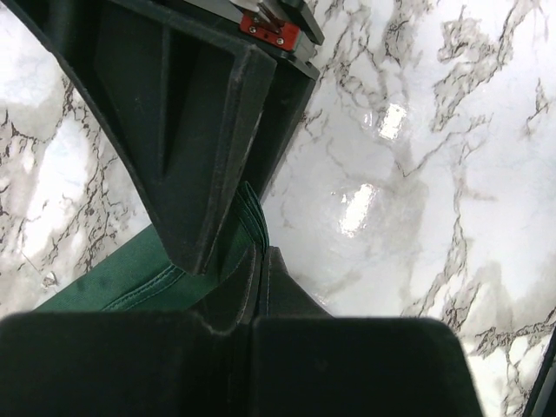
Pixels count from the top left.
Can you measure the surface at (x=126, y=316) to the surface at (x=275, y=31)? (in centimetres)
9.8
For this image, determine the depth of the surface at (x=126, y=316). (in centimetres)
3.5
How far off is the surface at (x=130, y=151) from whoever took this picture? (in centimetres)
11.2
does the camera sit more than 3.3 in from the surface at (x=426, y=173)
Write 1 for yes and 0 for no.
1
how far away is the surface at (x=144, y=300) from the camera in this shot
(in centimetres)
17.0
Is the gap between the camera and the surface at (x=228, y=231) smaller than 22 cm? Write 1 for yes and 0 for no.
1
